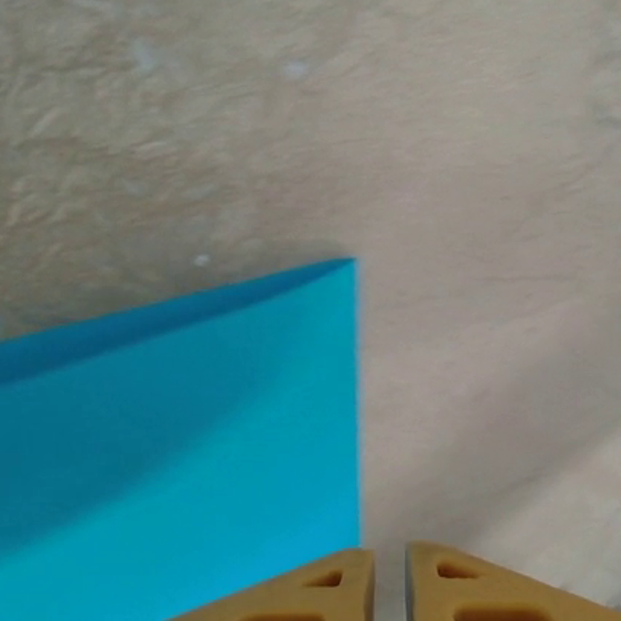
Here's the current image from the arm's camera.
how far ahead along the gripper direction is the paper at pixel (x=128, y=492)
No need to be exact.
2 cm
Does the paper appear on the left or right relative to the tool tip?
left
